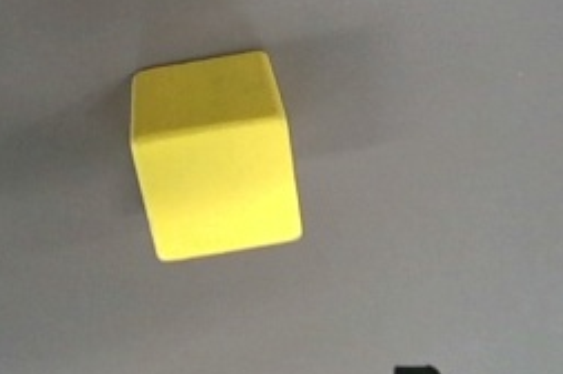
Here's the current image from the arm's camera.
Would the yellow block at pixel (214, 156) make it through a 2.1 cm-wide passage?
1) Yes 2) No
2) No
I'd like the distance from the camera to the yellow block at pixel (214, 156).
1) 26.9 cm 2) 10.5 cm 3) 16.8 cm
1) 26.9 cm
